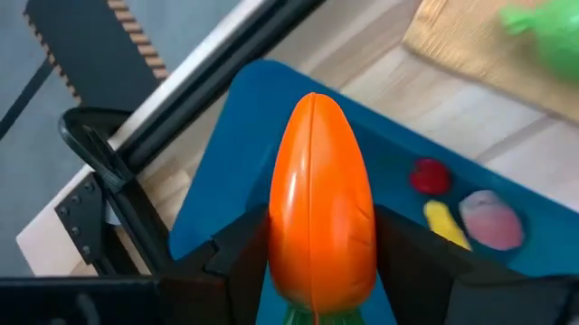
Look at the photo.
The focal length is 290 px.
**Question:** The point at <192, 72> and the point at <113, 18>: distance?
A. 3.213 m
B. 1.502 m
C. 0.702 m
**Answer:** B

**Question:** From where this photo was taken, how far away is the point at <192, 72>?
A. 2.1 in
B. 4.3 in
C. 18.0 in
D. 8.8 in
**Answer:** D

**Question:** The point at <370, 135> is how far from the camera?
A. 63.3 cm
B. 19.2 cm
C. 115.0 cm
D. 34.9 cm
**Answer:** B

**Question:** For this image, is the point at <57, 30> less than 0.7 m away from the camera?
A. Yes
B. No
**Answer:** B

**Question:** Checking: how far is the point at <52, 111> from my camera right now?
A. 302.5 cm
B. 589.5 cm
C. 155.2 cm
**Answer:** C

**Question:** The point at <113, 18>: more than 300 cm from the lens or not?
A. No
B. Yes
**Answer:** A

